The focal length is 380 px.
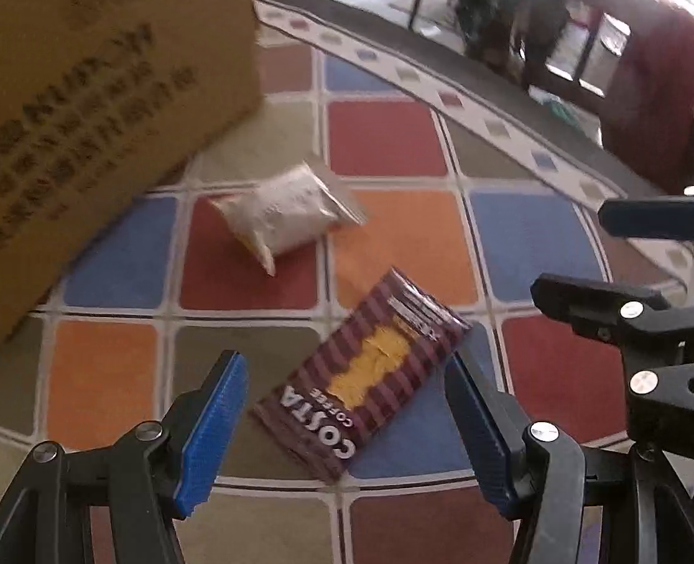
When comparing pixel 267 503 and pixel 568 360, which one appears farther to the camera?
pixel 568 360

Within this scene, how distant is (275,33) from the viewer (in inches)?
10.44

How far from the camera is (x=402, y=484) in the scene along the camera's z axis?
0.142 meters

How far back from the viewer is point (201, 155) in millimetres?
209

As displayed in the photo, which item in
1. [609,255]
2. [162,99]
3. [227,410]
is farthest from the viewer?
[609,255]

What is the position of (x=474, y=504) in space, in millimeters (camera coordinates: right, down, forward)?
(53, 94, 135)

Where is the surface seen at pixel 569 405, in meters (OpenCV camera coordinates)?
(0.104, 0.059, 0.151)

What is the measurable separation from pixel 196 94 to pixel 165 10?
0.055 metres

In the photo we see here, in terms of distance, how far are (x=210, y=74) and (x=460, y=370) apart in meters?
0.181

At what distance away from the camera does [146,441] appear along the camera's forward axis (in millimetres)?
71

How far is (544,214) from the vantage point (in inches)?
7.79

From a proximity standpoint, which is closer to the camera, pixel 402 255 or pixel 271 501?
pixel 271 501

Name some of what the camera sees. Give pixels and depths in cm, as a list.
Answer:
- Costa coffee snack packet [363,377]: 15.3 cm
- cardboard box [51,98]: 10.6 cm
- patterned tablecloth [101,384]: 15.3 cm
- white pouch [282,212]: 16.1 cm

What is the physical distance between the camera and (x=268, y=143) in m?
0.213

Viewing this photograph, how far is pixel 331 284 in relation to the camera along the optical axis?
0.178m

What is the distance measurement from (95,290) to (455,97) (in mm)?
256

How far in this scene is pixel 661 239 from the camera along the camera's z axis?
0.388 feet

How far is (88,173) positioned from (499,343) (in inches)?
8.30
